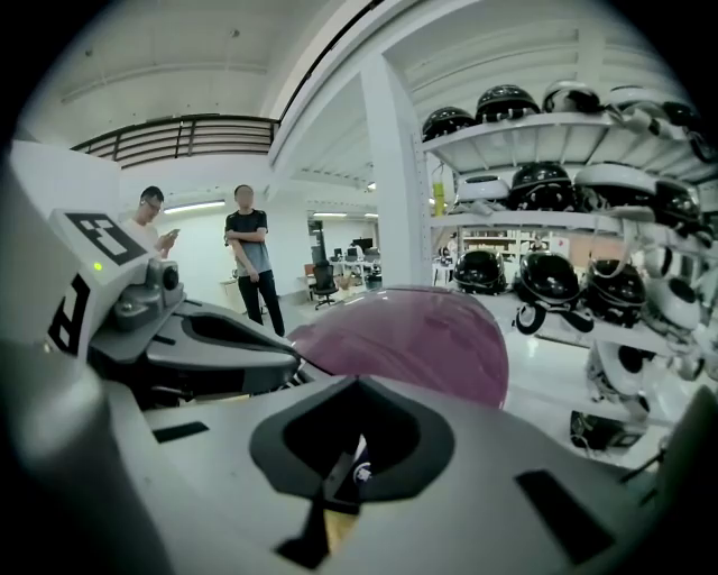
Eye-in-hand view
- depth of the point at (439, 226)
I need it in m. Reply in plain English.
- Roughly 0.80 meters.
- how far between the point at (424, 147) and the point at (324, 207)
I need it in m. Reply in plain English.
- Roughly 4.59 meters.
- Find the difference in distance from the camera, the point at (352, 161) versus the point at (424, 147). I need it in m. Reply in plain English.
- Depth difference is 1.80 meters.
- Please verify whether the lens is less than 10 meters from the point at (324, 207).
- yes
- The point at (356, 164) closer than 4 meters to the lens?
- yes
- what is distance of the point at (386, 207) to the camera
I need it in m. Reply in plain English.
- Maybe 0.89 meters.
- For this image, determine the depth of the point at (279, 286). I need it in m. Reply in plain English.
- It's roughly 3.94 meters from the lens.
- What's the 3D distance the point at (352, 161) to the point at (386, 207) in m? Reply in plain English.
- Straight line: 2.40 meters.
